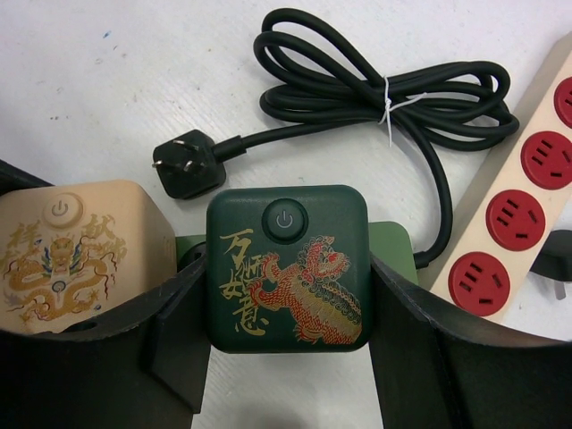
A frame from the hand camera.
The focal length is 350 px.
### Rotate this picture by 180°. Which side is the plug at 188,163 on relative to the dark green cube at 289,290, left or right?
right

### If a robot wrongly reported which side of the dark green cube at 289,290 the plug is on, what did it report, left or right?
right

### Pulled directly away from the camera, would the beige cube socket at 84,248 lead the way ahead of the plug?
no

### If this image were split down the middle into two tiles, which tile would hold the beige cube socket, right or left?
left

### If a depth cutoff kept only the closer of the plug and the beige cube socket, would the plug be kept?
no

